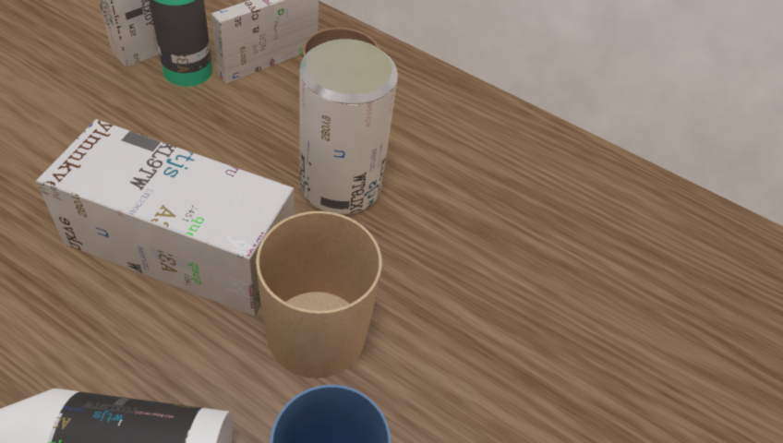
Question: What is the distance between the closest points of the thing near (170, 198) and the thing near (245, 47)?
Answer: 14 centimetres

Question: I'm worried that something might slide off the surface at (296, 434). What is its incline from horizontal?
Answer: 89 degrees

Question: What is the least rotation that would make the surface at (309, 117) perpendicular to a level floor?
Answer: 0 degrees

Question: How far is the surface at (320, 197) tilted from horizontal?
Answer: 90 degrees

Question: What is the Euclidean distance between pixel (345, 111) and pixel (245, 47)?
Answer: 20 centimetres

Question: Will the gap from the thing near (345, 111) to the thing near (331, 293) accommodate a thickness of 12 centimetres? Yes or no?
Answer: no

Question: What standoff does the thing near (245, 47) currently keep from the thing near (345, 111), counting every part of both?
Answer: 12 centimetres

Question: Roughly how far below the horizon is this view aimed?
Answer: 51 degrees

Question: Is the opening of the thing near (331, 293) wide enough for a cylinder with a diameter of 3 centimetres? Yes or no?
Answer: yes

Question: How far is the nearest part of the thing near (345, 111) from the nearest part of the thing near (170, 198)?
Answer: 4 centimetres

